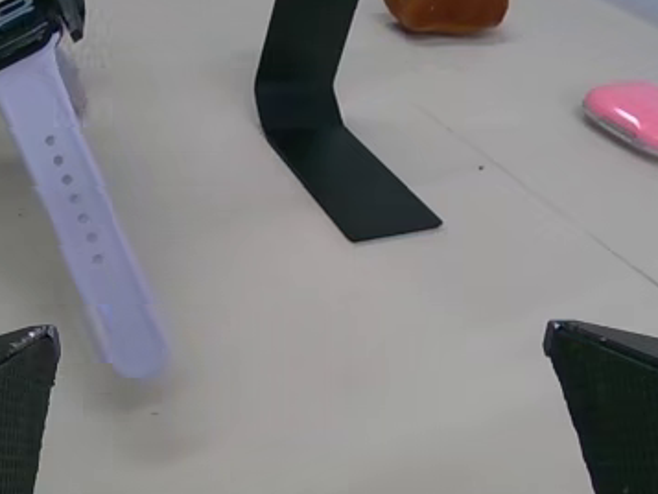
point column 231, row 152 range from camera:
36.1 cm
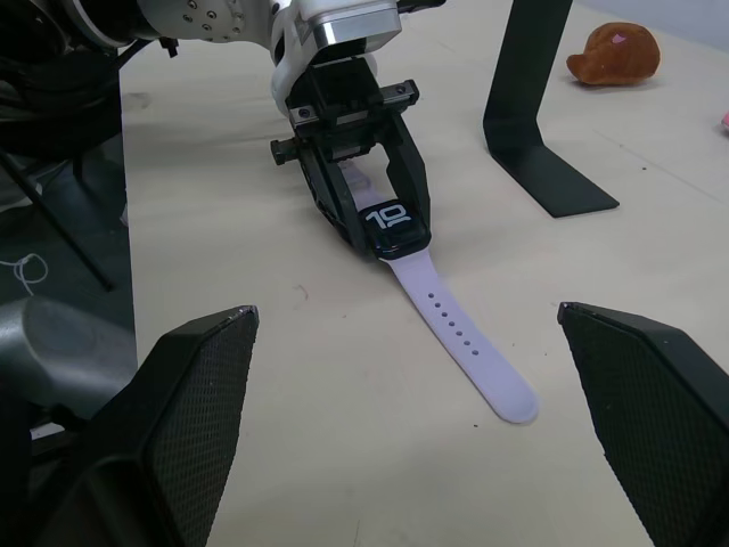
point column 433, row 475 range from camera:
16.1 cm
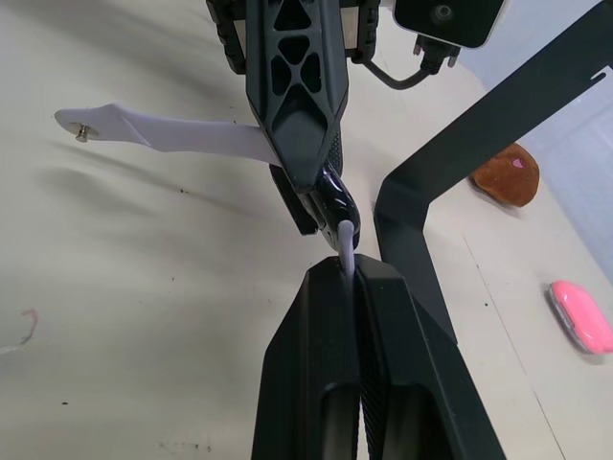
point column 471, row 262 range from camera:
33.1 cm
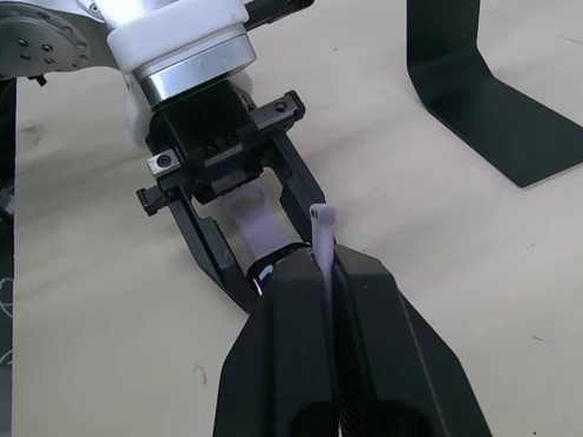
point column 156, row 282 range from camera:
22.7 cm
